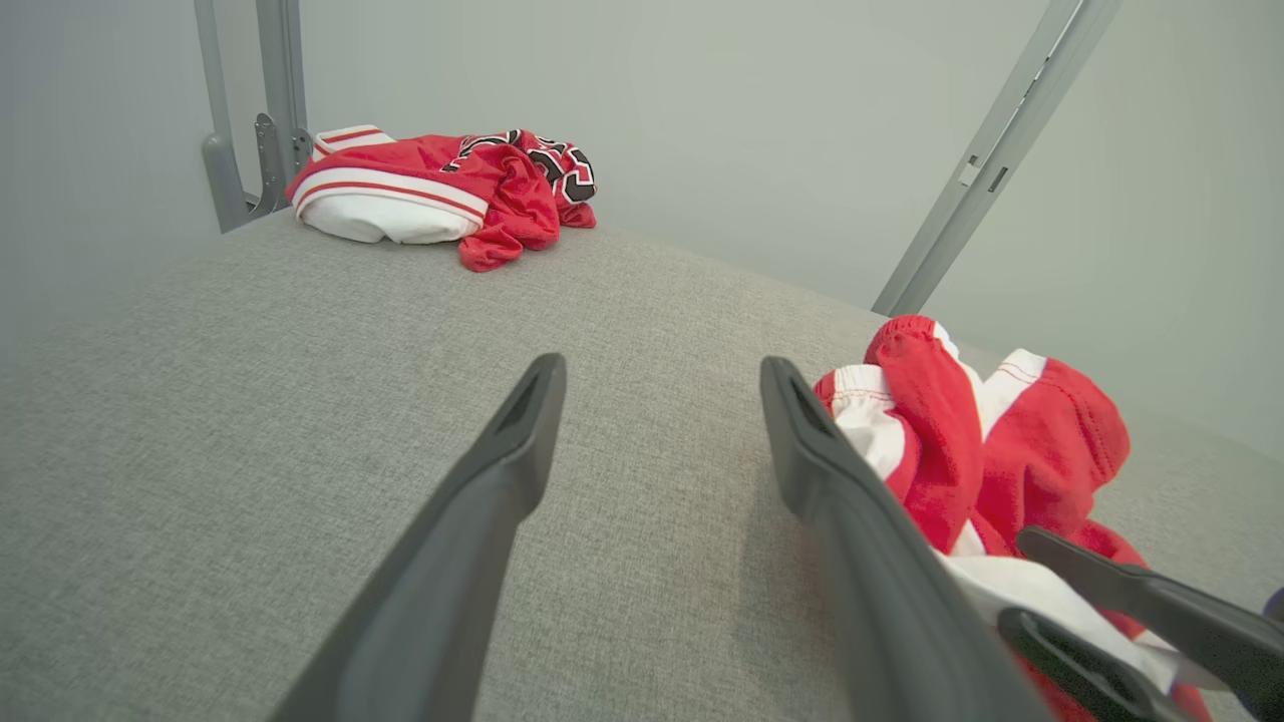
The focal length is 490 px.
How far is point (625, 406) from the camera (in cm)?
25.9
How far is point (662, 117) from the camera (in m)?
0.681
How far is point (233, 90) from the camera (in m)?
0.670
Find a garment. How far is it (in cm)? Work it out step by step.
Position in the image: (488, 192)
Endpoints: (288, 194), (586, 202)
Span in the image = √((586 − 288)² + (202 − 194)²) = 298 px
Physical span ≈ 21.9 cm
Depth = focal length × physical span / span in the image = 490 × 21.9 / 298 = 36.0 cm
